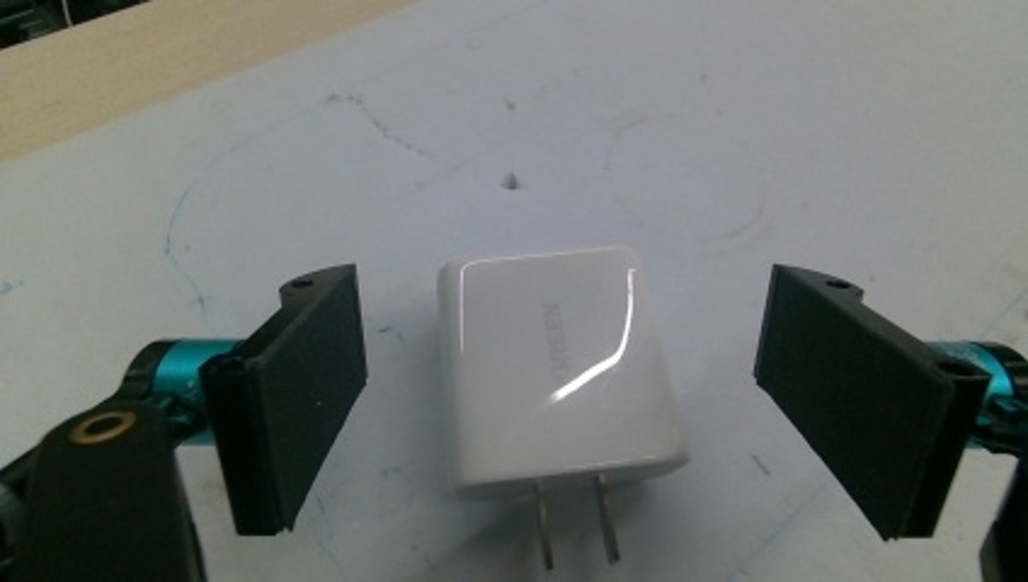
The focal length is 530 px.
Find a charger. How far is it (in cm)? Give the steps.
Pixel: (561, 408)
Endpoints: (449, 419), (671, 400)
Apparent span = sqrt((671 - 449)^2 + (419 - 400)^2) = 223 px
True span: about 4.3 cm
Distance from the camera = focal length * true span / apparent span = 530 * 4.3 / 223 = 10.2 cm
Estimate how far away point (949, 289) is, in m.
0.148
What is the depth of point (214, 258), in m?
0.147
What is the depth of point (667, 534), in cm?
11.7
